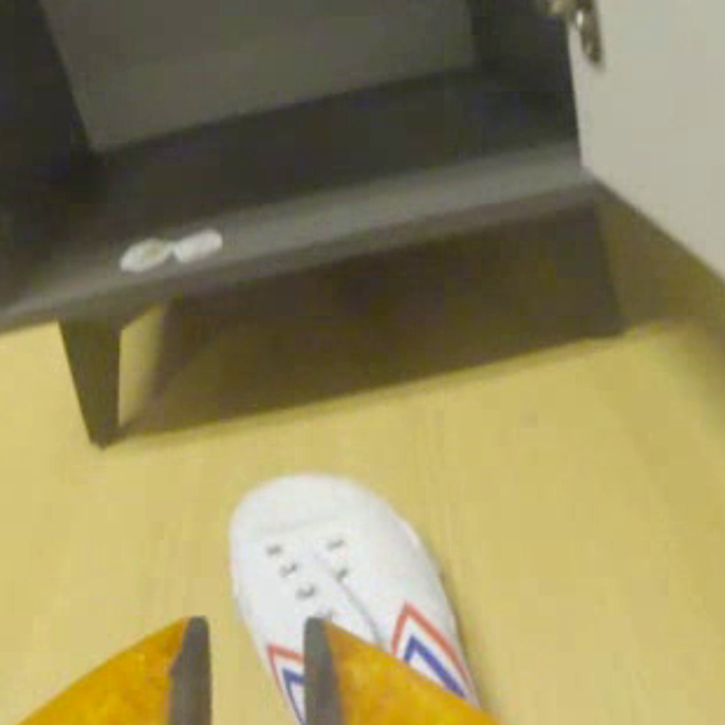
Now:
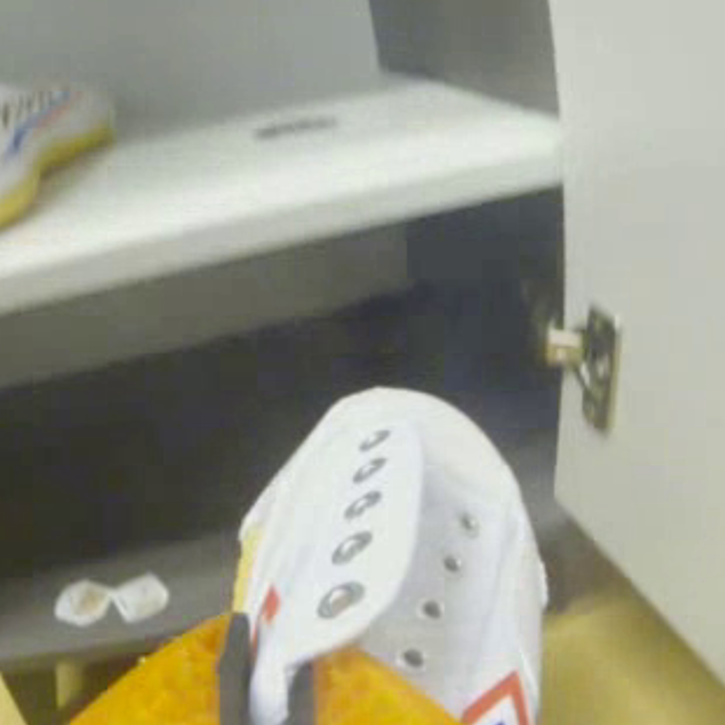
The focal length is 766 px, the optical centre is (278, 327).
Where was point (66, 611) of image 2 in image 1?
[130, 263]
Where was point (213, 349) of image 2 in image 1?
[297, 112]
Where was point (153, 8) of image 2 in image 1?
out of view
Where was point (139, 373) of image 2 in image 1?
[229, 129]
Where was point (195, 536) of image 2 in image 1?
[255, 210]
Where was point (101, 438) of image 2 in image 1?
[188, 167]
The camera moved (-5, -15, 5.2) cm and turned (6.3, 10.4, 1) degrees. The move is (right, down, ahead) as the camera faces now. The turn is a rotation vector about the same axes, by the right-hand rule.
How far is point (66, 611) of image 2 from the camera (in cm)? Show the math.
Same point in image 1: (130, 263)
Lens distortion: too large to triangulate
Estimated depth ≈ 33.6 cm
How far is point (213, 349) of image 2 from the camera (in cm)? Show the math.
Same point in image 1: (297, 112)
Lens distortion: too large to triangulate
Estimated depth ≈ 55.3 cm
